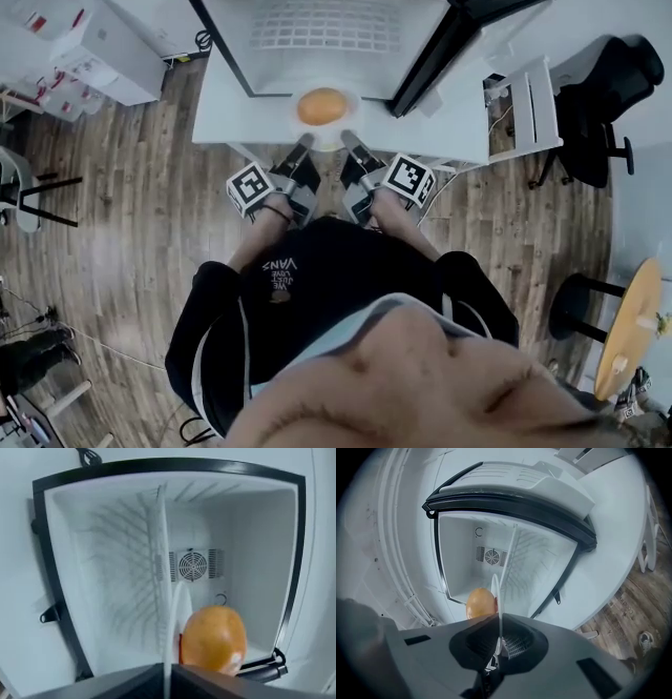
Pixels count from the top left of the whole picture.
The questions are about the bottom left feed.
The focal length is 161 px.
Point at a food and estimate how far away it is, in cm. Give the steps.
Location: (211, 638)
Opposite edges: (183, 631), (246, 645)
Size in pixels = √((246 − 183)² + (645 − 631)²) = 65 px
Physical size ≈ 5.9 cm
Depth = focal length × physical size ÷ size in pixels = 161 × 5.9 ÷ 65 = 14.6 cm
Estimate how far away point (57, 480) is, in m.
0.176
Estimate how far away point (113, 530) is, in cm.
40.0
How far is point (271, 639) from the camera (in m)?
0.330
